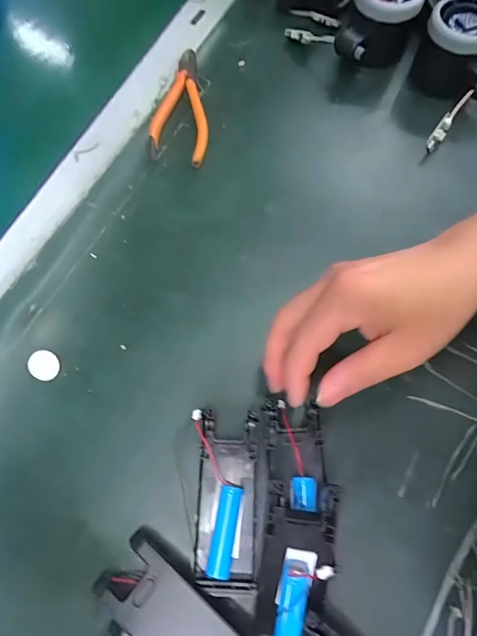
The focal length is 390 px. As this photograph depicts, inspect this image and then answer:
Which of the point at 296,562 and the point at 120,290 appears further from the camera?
the point at 120,290

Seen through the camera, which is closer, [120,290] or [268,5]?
[120,290]

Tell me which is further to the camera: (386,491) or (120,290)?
(120,290)

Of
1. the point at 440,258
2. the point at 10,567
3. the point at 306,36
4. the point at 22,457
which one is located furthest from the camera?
the point at 306,36

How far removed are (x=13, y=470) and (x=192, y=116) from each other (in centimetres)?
31.3

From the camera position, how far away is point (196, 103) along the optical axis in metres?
0.352

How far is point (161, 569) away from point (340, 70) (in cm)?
42.8

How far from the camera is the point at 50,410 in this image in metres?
0.269

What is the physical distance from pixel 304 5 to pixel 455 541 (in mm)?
479

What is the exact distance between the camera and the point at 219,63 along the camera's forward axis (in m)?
0.378

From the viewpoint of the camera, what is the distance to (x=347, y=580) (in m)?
0.228

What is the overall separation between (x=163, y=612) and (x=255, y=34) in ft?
1.559

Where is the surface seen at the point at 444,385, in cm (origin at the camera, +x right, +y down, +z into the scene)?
(14.3, 4.7, 27.0)

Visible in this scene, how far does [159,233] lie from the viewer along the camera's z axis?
0.317 m

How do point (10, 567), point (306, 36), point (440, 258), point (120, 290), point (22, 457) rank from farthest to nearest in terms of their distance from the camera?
point (306, 36), point (120, 290), point (22, 457), point (10, 567), point (440, 258)

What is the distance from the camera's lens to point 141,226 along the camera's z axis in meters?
0.321

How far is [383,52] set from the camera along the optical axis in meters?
0.389

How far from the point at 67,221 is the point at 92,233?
0.020 meters

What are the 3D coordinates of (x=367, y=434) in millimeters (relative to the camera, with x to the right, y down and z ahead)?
(85, 77, 258)

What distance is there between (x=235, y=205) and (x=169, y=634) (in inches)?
11.14

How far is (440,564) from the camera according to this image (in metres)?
0.231

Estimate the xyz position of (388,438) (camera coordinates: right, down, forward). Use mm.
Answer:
(99, 80, 257)

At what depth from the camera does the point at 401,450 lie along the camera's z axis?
0.255m
